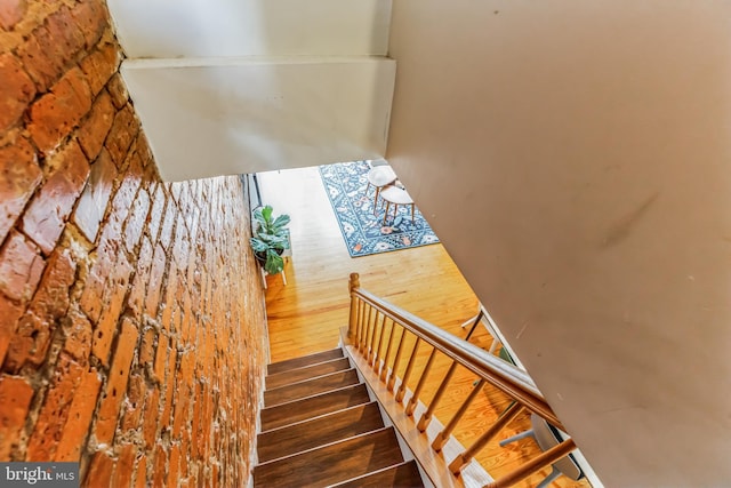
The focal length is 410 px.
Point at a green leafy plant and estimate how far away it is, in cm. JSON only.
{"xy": [270, 239], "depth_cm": 464.4}
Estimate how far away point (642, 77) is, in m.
0.917
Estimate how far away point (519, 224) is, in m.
1.190
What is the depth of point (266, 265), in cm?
449.8
